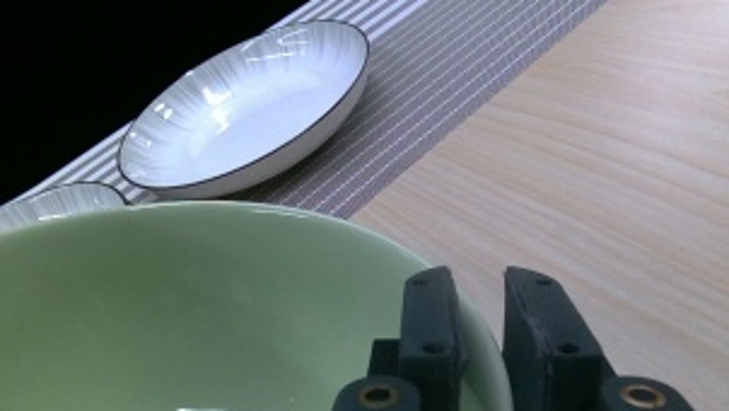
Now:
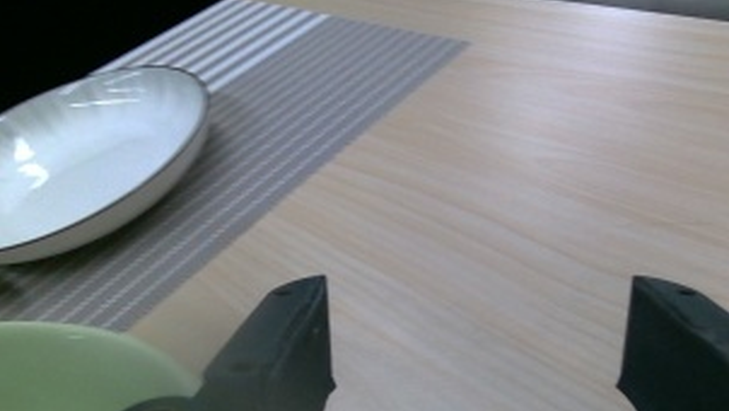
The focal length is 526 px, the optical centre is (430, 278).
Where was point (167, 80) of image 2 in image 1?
[328, 35]
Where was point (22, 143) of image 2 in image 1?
[204, 98]
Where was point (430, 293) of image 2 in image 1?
[601, 226]
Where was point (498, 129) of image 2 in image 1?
[668, 63]
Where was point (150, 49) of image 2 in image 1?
[306, 10]
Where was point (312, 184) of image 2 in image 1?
[470, 125]
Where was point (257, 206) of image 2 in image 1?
[416, 146]
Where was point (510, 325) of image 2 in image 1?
[692, 257]
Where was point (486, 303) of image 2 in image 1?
[663, 235]
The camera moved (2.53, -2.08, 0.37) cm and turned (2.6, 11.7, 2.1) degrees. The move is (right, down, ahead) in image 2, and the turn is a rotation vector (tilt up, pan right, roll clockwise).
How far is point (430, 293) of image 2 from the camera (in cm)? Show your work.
Match in image 1: (601, 226)
Lens distortion: small
Without the rotation = (601, 226) rotated by (-2.6, -11.7, -2.1) degrees = (486, 248)
Disparity in x = 486 - 430 = 56 px
Pixels from centre = 486 - 430 = 56 px
Depth = (focal length × move right - pixels from centre × move ahead) / disparity = (526 × 2.53 - 56 × 0.37) / 56 = (1330.78 - 20.72) / 56 = 1310.06 / 56 = 23.4 cm
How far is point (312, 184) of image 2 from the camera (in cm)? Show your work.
Match in image 1: (470, 125)
Lens distortion: small
Without the rotation = (470, 125) rotated by (-2.6, -11.7, -2.1) degrees = (357, 150)
Disparity in x = 357 - 312 = 45 px
Pixels from centre = 357 - 430 = -73 px
Depth = (focal length × move right - pixels from centre × move ahead) / disparity = (526 × 2.53 - (-73) × 0.37) / 45 = (1330.78 - (-27.01)) / 45 = 1357.79 / 45 = 30.2 cm
